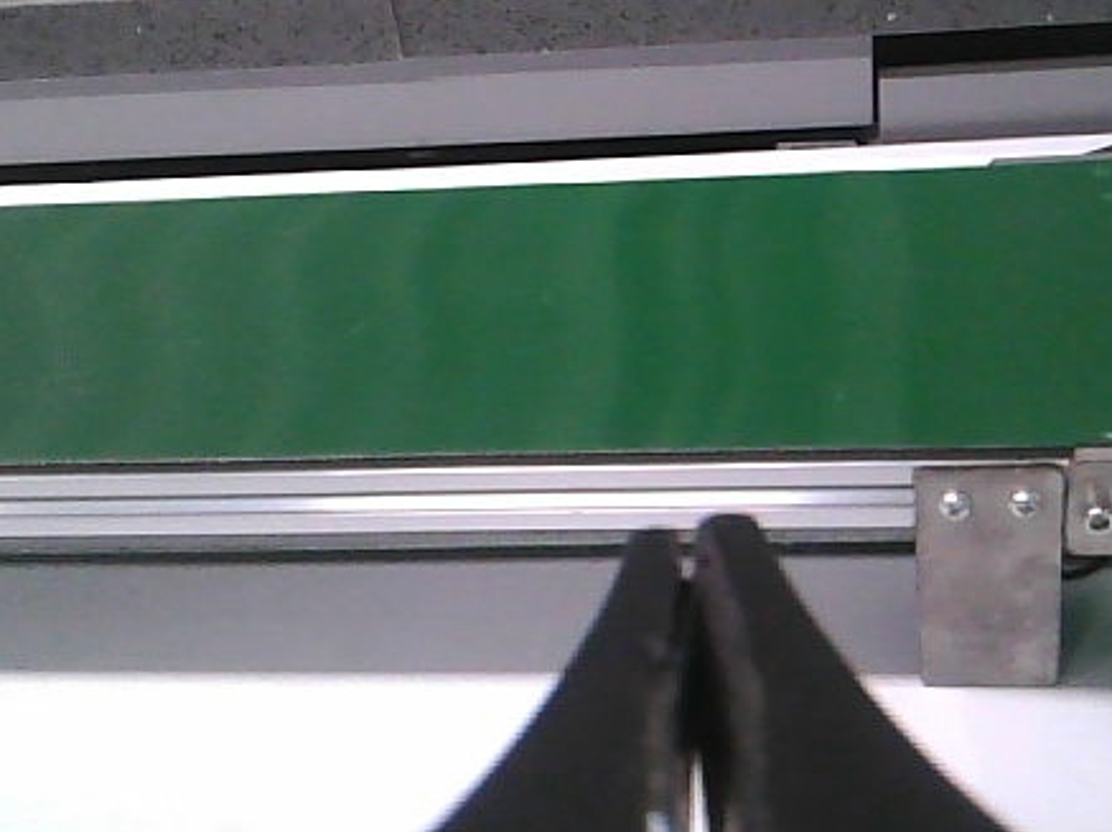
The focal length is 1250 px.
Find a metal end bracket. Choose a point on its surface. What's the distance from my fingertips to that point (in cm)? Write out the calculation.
Where the fingertips would meet: pixel (713, 619), depth ≈ 11.7 cm
Metal end bracket: pixel (996, 571), depth ≈ 29.6 cm
Ahead = object depth - fingertip depth = 29.6 - 11.7 = 17.9 cm
Right of the fingertips ≈ 7.1 cm
Down from the fingertips ≈ 3.8 cm
Distance = √(ahead² + right² + down²) = √(17.9² + 7.1² + 3.8²) = 19.6 cm
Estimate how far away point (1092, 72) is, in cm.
58.3
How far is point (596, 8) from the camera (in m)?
0.568
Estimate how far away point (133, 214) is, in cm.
43.3
